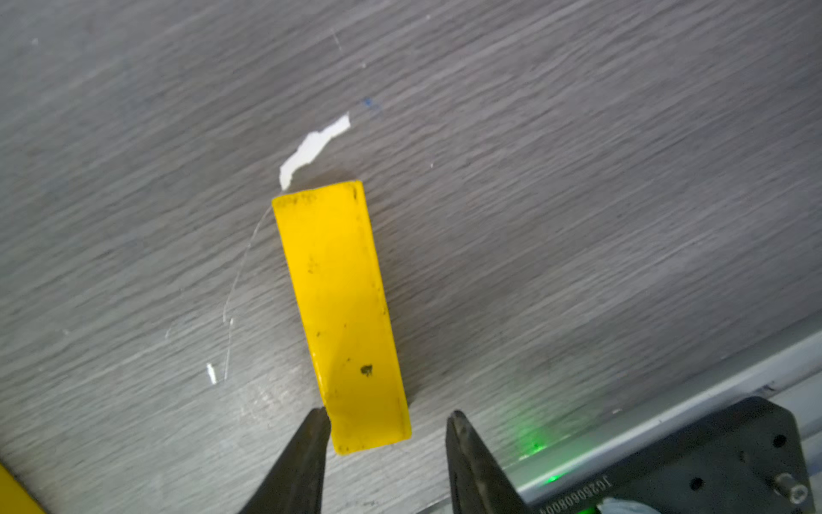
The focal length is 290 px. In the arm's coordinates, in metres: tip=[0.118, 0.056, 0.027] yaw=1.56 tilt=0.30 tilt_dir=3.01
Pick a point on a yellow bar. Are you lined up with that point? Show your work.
Yellow bar: pixel (323, 222)
Spot straight below the gripper: (400, 407)
Offset right in the picture: about -0.025 m
Offset up in the picture: about 0.061 m
Picture right, in the arm's axes = (cos(yaw), sin(yaw)) = (cos(1.56), sin(1.56)) = (0.011, 1.000)
Picture up, in the arm's axes = (-sin(yaw), cos(yaw)) = (-1.000, 0.011)
Move = offset right * picture right + offset up * picture up = -0.025 * (0.011, 1.000) + 0.061 * (-1.000, 0.011) = (-0.061, -0.024) m
Target = tip + move = (0.118, 0.056) + (-0.061, -0.024) = (0.057, 0.032) m
Length of the move = sqrt((-0.061)^2 + (-0.024)^2) = 0.066 m
Lined up (within 0.02 m)? 0.066 >= 0.02, so no
